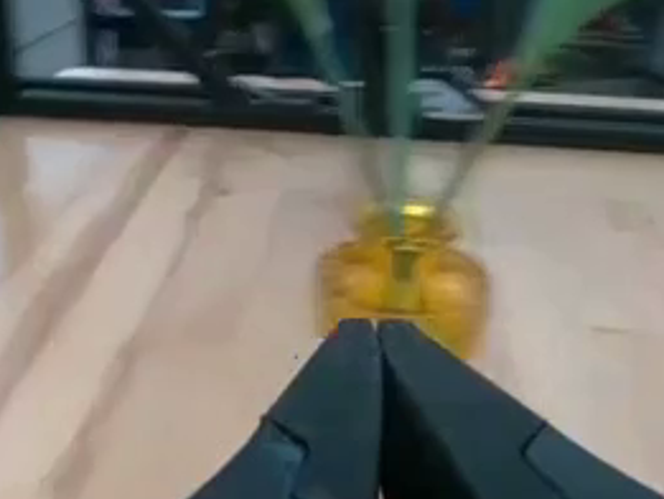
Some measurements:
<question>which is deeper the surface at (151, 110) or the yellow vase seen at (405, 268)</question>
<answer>the surface at (151, 110)</answer>
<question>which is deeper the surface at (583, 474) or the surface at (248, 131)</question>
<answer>the surface at (248, 131)</answer>
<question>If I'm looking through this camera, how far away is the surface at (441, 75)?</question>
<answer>0.768m</answer>
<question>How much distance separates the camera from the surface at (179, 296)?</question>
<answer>0.466m</answer>
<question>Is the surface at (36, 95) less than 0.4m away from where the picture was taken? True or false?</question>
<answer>false</answer>
